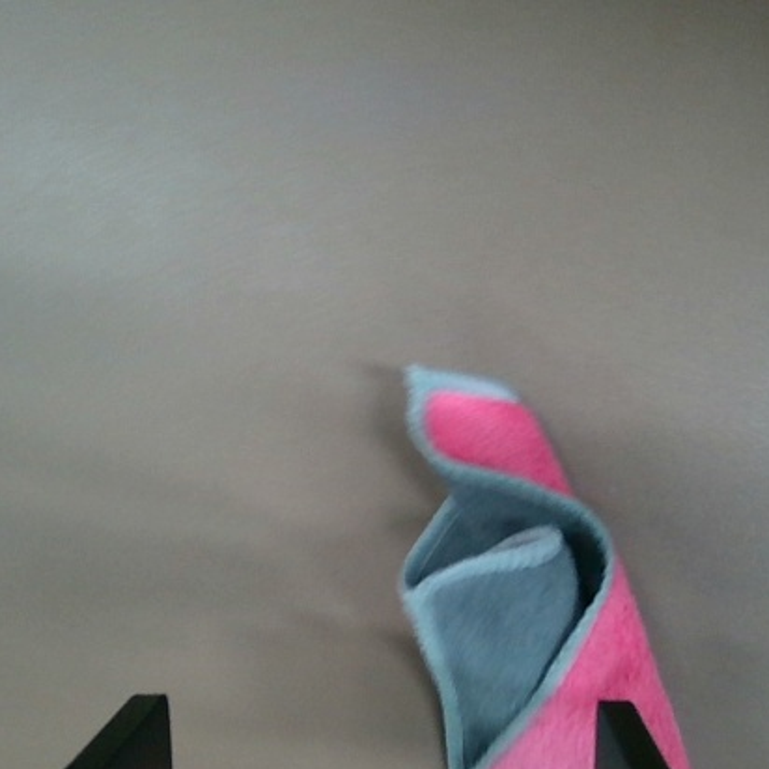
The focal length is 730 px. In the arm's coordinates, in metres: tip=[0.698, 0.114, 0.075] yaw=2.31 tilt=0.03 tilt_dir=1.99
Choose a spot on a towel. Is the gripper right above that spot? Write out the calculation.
Towel: at (538, 691)
Spot straight below the gripper: (395, 609)
Gap right in the image ≈ 0.043 m
Gap up in the image ≈ -0.019 m
Image right, in the arm's axes = (cos(yaw), sin(yaw)) = (cos(2.31), sin(2.31)) = (-0.674, 0.739)
Image up, in the arm's axes = (-sin(yaw), cos(yaw)) = (-0.739, -0.674)
Move = gap right × image right + gap up × image up = 0.043 × (-0.674, 0.739) + (-0.019) × (-0.739, -0.674) = (-0.015, 0.045) m
Goal = tip + move = (0.698, 0.114) + (-0.015, 0.045) = (0.683, 0.159) m
Length of the move = √((-0.015)² + 0.045²) = 0.047 m
Lined up (within 0.02 m)? 0.047 ≥ 0.02, so no
